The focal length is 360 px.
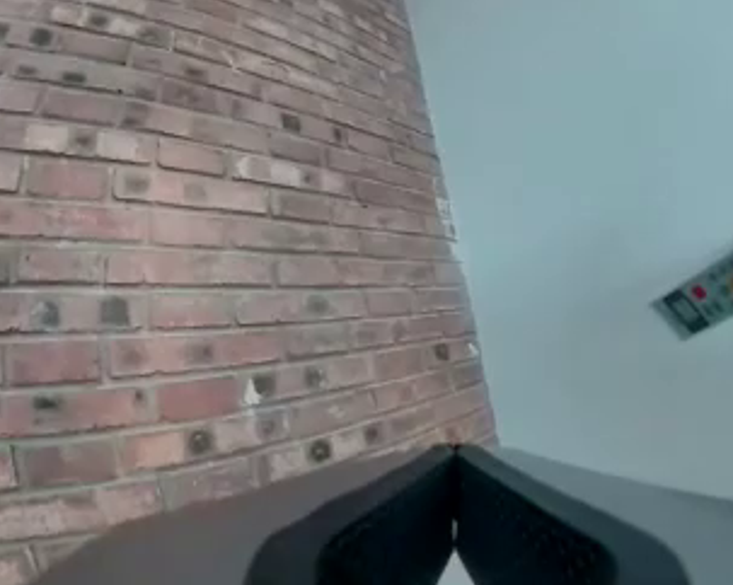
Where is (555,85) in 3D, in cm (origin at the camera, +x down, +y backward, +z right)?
(-46.2, -66.2, 40.3)

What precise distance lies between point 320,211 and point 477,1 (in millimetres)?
784

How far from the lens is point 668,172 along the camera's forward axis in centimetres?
49.1

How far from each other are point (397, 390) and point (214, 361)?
0.33 m

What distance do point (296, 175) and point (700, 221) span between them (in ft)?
2.40

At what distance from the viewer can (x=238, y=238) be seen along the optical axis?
57.6 cm

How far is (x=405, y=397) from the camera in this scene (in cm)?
68.7

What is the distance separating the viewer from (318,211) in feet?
2.21

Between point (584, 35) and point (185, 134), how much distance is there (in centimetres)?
82.0

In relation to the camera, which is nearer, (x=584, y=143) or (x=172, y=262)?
(x=172, y=262)

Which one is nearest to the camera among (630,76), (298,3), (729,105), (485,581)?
(485,581)

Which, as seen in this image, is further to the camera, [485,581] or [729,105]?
[729,105]

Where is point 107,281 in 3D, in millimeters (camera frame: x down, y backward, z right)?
(-10, -455, -345)

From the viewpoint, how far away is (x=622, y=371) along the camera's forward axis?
57.8 cm

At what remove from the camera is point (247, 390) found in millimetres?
533

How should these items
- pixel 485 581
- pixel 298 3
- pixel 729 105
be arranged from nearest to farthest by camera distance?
pixel 485 581
pixel 729 105
pixel 298 3

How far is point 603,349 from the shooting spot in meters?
0.61

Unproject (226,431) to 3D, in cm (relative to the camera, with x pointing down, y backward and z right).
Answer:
(19.4, -50.1, -20.0)

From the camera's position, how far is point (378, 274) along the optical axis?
72.3cm

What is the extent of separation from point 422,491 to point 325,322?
545mm

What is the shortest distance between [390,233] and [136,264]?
1.553 ft

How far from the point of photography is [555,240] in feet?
2.26
